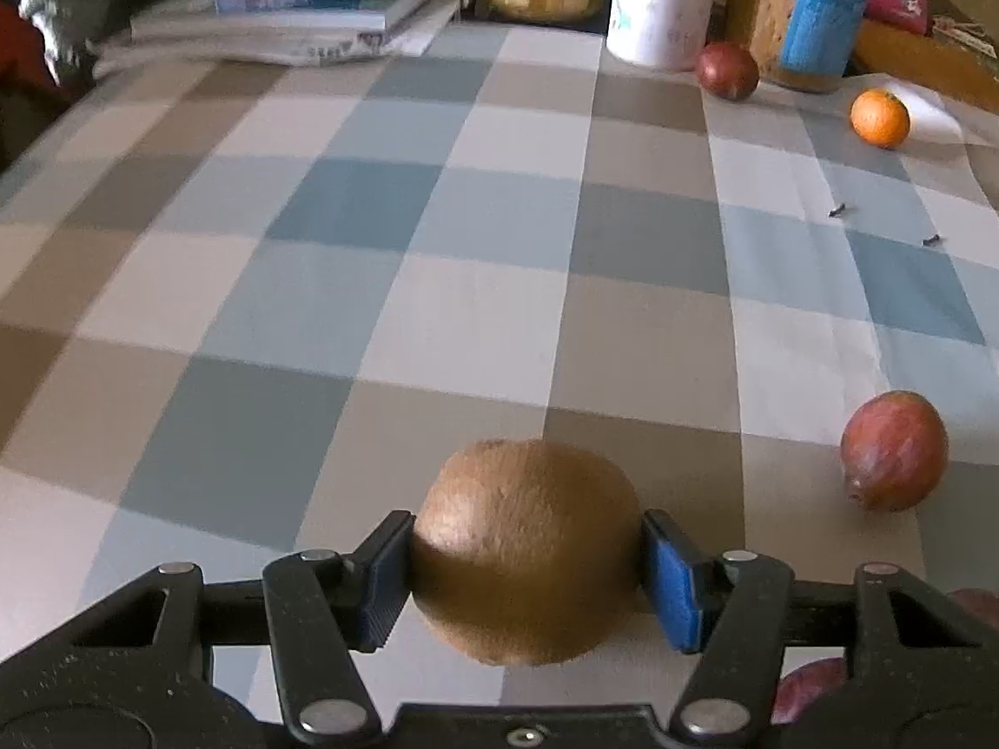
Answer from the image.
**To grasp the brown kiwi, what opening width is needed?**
~45 millimetres

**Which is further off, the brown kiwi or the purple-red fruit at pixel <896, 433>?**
The purple-red fruit

